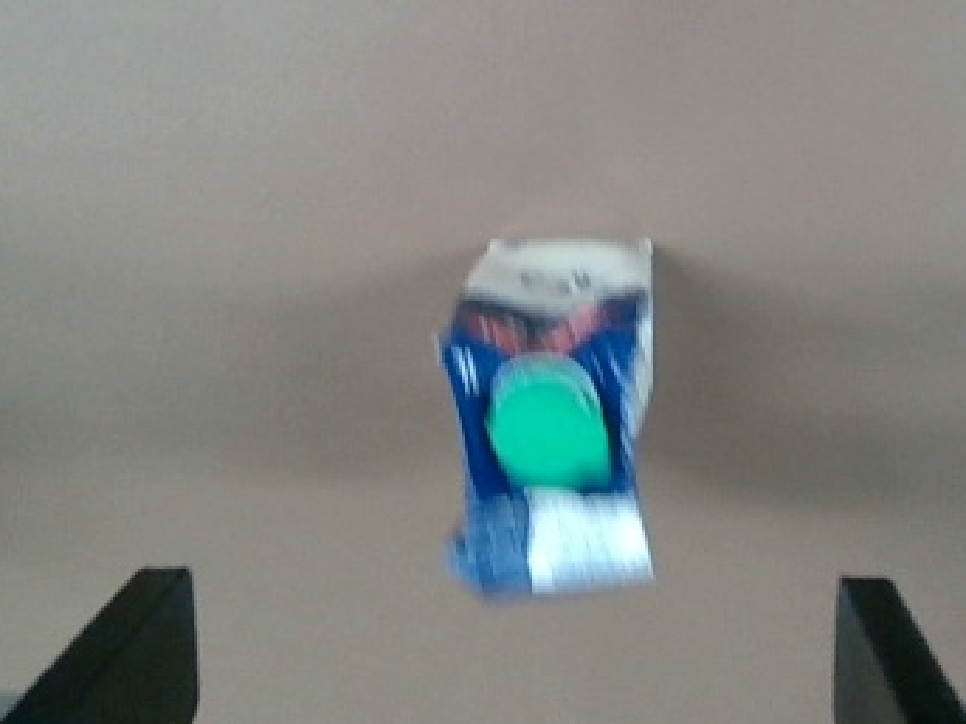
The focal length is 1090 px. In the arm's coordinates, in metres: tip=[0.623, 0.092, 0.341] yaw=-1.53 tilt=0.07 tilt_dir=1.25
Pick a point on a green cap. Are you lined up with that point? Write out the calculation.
Green cap: at (550, 440)
Going straight down, the gripper lands at: (588, 372)
Offset right in the picture: about -0.011 m
Offset up in the picture: about -0.019 m
Picture right, in the arm's axes = (cos(yaw), sin(yaw)) = (cos(-1.53), sin(-1.53)) = (0.041, -0.999)
Picture up, in the arm's axes = (-sin(yaw), cos(yaw)) = (0.999, 0.041)
Move = offset right * picture right + offset up * picture up = -0.011 * (0.041, -0.999) + (-0.019) * (0.999, 0.041) = (-0.019, 0.010) m
New position = tip + move = (0.623, 0.092) + (-0.019, 0.010) = (0.604, 0.102) m
Distance to move = sqrt((-0.019)^2 + 0.010^2) = 0.021 m
Lined up (within 0.02 m)? 0.021 >= 0.02, so no
